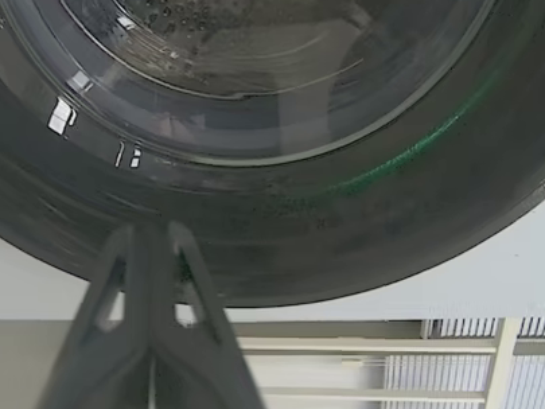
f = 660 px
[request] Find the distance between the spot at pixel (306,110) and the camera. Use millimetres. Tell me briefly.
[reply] 400 mm from the camera.
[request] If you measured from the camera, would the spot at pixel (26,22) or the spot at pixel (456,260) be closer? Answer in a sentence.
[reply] That's the spot at pixel (26,22).
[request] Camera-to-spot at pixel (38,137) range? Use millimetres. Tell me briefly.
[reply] Depth: 370 mm.
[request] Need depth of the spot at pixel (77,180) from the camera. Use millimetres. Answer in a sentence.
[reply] The spot at pixel (77,180) sits about 385 mm away.
